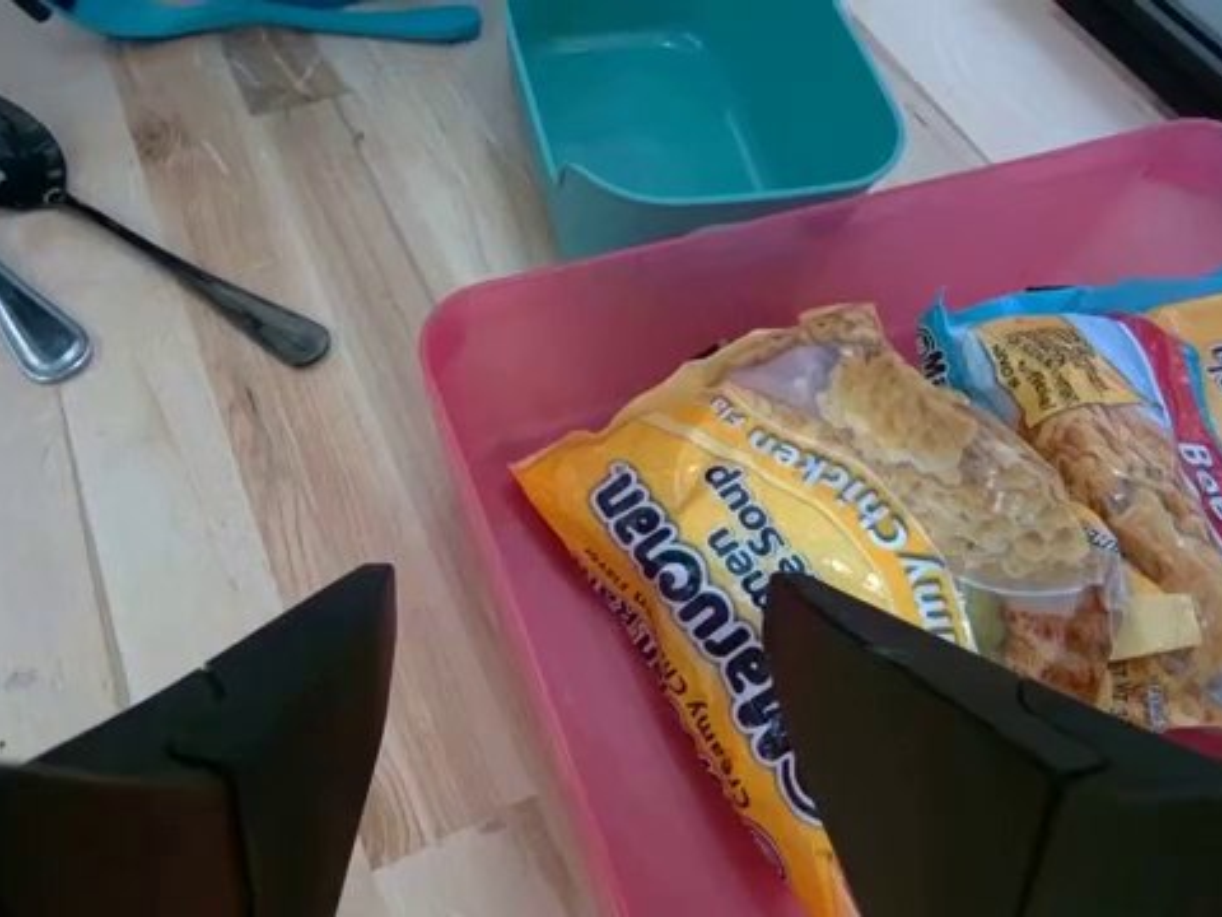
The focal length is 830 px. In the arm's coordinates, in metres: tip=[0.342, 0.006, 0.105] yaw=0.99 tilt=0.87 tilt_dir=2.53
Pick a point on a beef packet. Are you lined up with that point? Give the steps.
Beef packet: at (1144, 436)
Spot straight below the gripper: (529, 760)
Offset right in the picture ≈ 0.147 m
Offset up in the picture ≈ 0.067 m
Picture right, in the arm's axes = (cos(yaw), sin(yaw)) = (cos(0.99), sin(0.99)) = (0.549, 0.836)
Picture up, in the arm's axes = (-sin(yaw), cos(yaw)) = (-0.836, 0.549)
Move = offset right × picture right + offset up × picture up = 0.147 × (0.549, 0.836) + 0.067 × (-0.836, 0.549) = (0.025, 0.160) m
Target = tip + move = (0.342, 0.006) + (0.025, 0.160) = (0.367, 0.166) m
Length of the move = √(0.025² + 0.160²) = 0.162 m
Lined up (within 0.02 m)? 0.162 ≥ 0.02, so no
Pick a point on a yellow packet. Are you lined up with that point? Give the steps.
Yellow packet: at (828, 533)
Spot straight below the gripper: (529, 760)
Offset right in the picture ≈ 0.069 m
Offset up in the picture ≈ 0.044 m
Picture right, in the arm's axes = (cos(yaw), sin(yaw)) = (cos(0.99), sin(0.99)) = (0.549, 0.836)
Picture up, in the arm's axes = (-sin(yaw), cos(yaw)) = (-0.836, 0.549)
Move = offset right × picture right + offset up × picture up = 0.069 × (0.549, 0.836) + 0.044 × (-0.836, 0.549) = (0.001, 0.082) m
Target = tip + move = (0.342, 0.006) + (0.001, 0.082) = (0.343, 0.088) m
Length of the move = √(0.001² + 0.082²) = 0.082 m
Lined up (within 0.02 m)? 0.082 ≥ 0.02, so no
